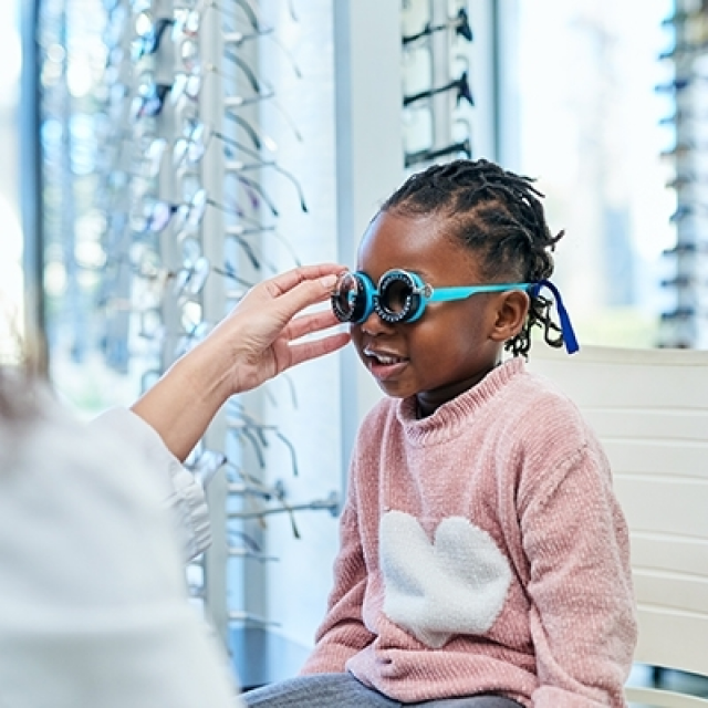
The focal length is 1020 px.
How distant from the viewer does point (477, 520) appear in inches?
45.7

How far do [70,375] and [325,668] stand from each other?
9.69 ft

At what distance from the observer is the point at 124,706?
0.50 metres

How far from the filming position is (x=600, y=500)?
3.63 feet

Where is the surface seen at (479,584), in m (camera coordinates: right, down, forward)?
(0.14, 0.26, 1.16)

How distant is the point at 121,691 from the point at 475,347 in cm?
82

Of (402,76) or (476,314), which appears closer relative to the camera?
(476,314)

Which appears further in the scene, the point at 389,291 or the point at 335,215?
the point at 335,215

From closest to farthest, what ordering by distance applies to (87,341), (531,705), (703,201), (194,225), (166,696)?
(166,696)
(531,705)
(194,225)
(703,201)
(87,341)

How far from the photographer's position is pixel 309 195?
8.20 feet

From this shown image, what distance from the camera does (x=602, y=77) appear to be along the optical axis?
272 cm

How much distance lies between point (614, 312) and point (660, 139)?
48cm

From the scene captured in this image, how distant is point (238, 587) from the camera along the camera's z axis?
282 cm

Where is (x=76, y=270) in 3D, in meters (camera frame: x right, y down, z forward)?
(-1.11, -0.34, 4.09)

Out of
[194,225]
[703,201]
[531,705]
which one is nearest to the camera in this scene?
[531,705]

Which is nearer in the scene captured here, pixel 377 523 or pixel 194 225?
pixel 377 523

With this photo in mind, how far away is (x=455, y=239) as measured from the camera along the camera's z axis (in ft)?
4.00

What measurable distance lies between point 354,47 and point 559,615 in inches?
53.4

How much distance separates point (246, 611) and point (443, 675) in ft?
5.71

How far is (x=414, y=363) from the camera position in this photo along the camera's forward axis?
123 centimetres

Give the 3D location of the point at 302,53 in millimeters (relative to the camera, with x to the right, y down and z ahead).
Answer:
(-128, -749, 2533)

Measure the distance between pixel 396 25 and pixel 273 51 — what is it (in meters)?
0.66

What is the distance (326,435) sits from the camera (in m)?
2.46
